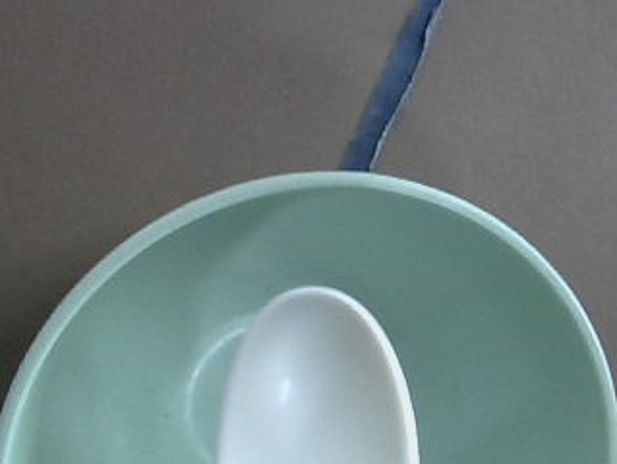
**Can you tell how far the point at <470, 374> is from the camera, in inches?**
around 8.6 in

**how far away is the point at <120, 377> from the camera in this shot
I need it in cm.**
around 20.7 cm

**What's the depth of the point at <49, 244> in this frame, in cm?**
around 22.0 cm

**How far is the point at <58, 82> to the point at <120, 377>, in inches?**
around 2.9 in

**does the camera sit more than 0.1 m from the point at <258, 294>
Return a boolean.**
true

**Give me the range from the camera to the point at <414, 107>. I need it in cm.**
around 23.8 cm

